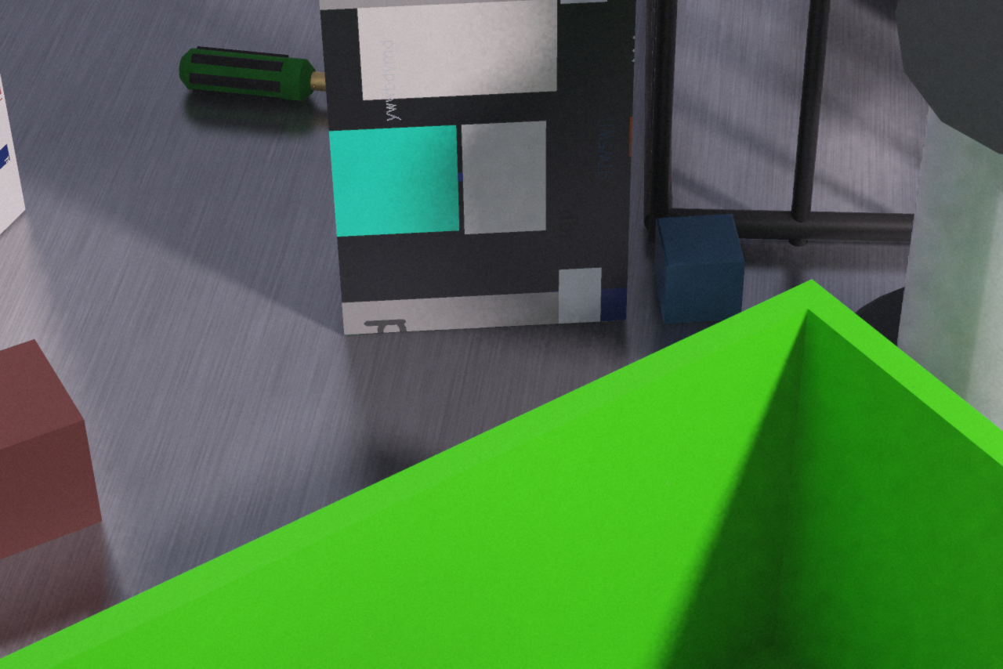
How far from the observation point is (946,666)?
53.7 centimetres

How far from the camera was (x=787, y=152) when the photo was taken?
0.782 meters

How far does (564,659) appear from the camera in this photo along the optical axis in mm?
551

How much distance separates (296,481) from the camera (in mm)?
660

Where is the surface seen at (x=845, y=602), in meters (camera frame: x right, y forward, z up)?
(0.086, 0.566, -0.067)

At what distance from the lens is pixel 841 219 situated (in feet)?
2.413

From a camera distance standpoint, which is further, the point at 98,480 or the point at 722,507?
the point at 98,480

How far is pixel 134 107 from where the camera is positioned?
80.8 cm

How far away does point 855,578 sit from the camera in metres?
0.557

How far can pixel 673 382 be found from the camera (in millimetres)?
515

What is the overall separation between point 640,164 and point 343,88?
15.9cm

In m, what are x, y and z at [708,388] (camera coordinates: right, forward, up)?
(0.048, 0.524, -0.012)

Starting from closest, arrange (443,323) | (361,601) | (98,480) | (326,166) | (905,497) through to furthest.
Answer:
1. (361,601)
2. (905,497)
3. (98,480)
4. (443,323)
5. (326,166)

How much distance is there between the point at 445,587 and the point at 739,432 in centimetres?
8.4

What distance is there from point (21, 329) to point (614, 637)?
250mm

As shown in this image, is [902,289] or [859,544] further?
[902,289]

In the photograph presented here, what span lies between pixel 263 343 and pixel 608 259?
111mm
